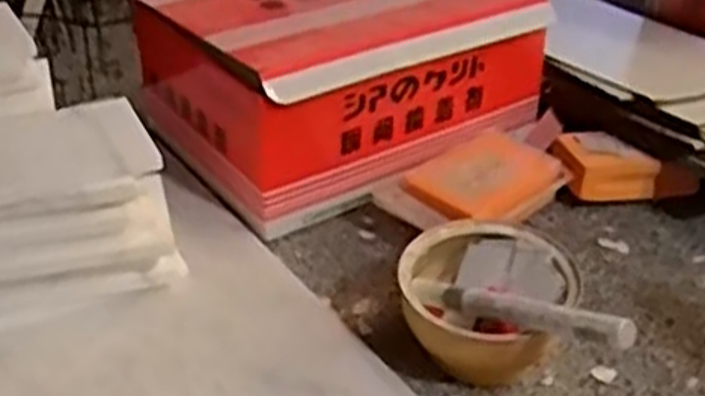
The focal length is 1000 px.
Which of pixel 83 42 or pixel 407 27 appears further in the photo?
pixel 83 42

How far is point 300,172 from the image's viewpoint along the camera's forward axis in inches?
25.70

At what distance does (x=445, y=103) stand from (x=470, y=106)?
0.086 feet

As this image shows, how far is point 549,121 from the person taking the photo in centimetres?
73.9

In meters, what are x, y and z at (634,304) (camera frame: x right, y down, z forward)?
(0.175, 0.066, 0.620)

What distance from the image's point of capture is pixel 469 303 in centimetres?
54.4

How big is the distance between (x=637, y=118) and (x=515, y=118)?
3.61 inches

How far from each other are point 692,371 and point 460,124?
0.798 feet

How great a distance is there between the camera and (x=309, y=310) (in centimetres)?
58.0

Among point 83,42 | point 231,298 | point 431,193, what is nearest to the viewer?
point 231,298

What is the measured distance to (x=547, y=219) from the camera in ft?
2.27

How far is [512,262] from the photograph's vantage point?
22.85 inches

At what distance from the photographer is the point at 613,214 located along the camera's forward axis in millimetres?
698

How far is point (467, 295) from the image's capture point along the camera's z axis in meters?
0.54

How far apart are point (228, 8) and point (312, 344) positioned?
0.26m

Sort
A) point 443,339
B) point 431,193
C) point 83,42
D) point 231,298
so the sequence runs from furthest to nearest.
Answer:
point 83,42
point 431,193
point 231,298
point 443,339

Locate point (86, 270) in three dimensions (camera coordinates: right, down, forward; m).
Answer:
(-0.151, 0.041, 0.569)

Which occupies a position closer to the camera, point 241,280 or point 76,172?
point 76,172

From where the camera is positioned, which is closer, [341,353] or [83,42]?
[341,353]

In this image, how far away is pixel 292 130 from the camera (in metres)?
0.63

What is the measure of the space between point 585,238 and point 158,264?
28.5 centimetres

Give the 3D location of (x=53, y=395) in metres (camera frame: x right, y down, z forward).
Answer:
(-0.161, 0.106, 0.539)

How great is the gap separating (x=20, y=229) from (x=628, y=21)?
0.55 m
